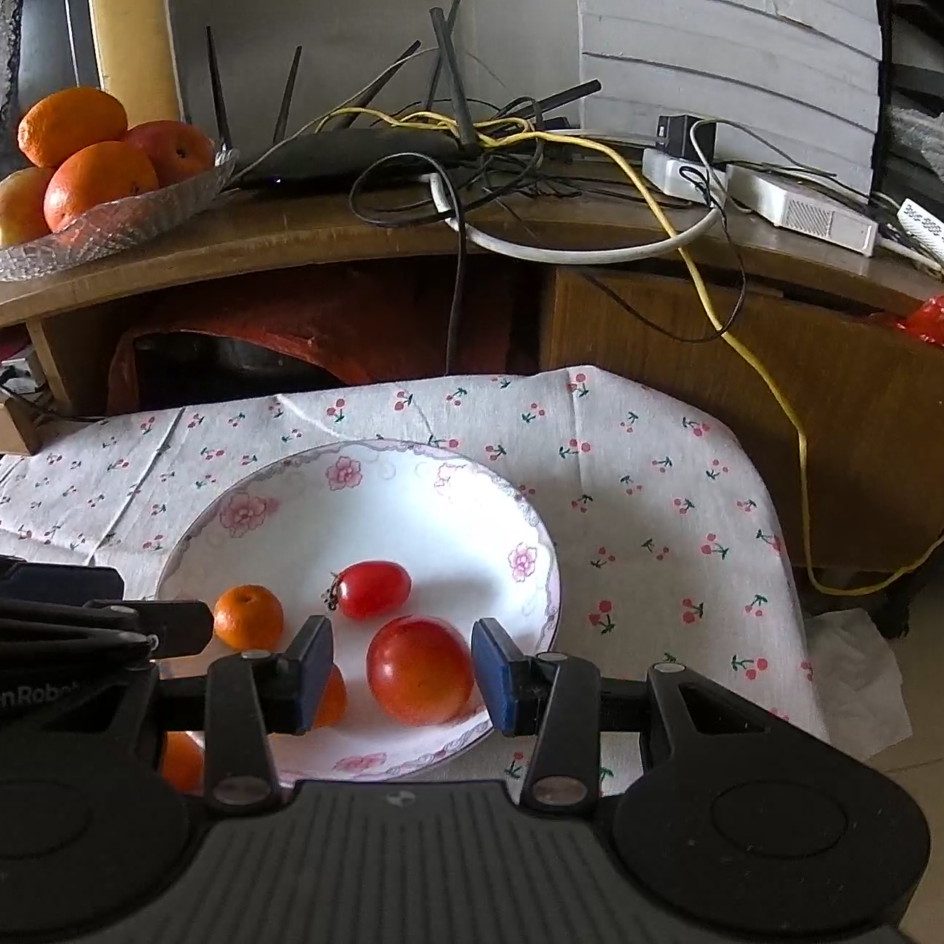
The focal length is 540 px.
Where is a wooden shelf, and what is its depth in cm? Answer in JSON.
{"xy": [287, 226], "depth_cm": 30.3}
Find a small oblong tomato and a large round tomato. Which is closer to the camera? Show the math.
Small oblong tomato: at (372, 589), depth ≈ 23.4 cm
Large round tomato: at (420, 670), depth ≈ 18.6 cm
Compare the depths: 18.6 < 23.4
Closer to the camera: large round tomato
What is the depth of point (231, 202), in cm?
37.8
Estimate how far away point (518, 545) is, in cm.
24.4
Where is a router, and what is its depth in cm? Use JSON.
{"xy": [353, 157], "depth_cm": 36.7}
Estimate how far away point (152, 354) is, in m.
0.43
